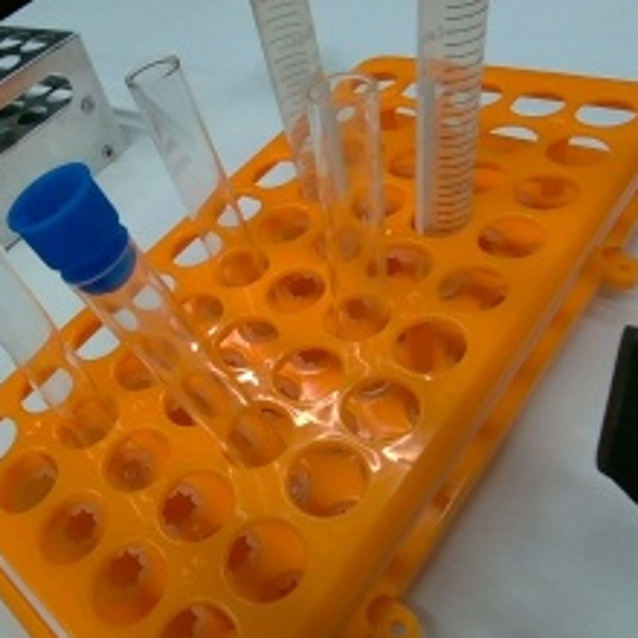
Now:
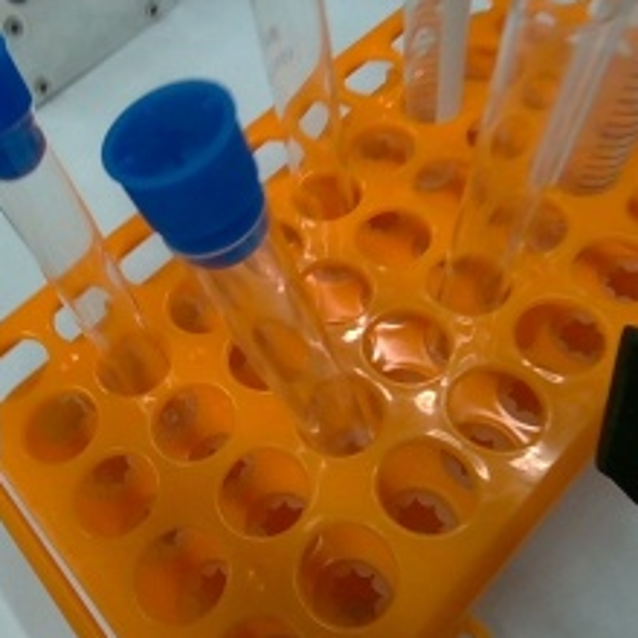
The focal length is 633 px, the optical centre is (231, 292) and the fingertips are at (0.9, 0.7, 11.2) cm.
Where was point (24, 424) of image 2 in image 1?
out of view
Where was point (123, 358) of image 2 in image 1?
[78, 418]
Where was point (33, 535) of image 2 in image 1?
[2, 572]
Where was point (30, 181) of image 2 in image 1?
out of view
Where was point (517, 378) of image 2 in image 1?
[398, 383]
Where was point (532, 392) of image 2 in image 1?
[410, 392]
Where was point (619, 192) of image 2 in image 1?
[470, 231]
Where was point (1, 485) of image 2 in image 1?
out of view
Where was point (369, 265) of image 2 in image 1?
[275, 315]
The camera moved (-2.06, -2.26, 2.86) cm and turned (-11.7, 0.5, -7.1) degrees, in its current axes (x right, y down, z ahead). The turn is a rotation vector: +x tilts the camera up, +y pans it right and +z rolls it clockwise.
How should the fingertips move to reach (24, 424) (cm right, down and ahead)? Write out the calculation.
In image 1: out of view, so can't triangulate
Estimated depth ≈ 14.6 cm
Right of the camera = (x − centre x) × depth / focal length = (24 − 231) × 14.6 / 633 = -4.8 cm
Down from the camera = (y − centre y) × depth / focal length = (424 − 292) × 14.6 / 633 = 3.0 cm
From the fingertips = (right, down, depth) − fingertips = (-4.8, 3.0, 14.6) − (0.9, 0.7, 11.2) = (-5.7, 2.3, 3.4) cm
Would the fingertips close on that exact spot? no
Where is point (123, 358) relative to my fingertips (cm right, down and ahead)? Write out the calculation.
In image 1: (78, 418)
Lens distortion: small
With the camera's turn undone = (78, 418) rotated by (11.7, -0.5, 7.1) degrees = (68, 268)
Parallax in y = 268 − 358 = -90 px
Pixels from centre = 268 − 292 = -24 px
Depth = (focal length × move down − pixels from centre × move ahead) / parallax = (633 × (-2.26) − (-24) × 2.86) / (-90) = (-1430.58 − (-68.64)) / (-90) = -1361.94 / (-90) = 15.1 cm
Right of the camera = (x − centre x) × depth / focal length = (123 − 231) × 15.1 / 633 = -2.6 cm
Down from the camera = (y − centre y) × depth / focal length = (358 − 292) × 15.1 / 633 = 1.6 cm
From the fingertips = (right, down, depth) − fingertips = (-2.6, 1.6, 15.1) − (0.9, 0.7, 11.2) = (-3.5, 0.9, 3.9) cm
Would the fingertips close on that exact spot? no
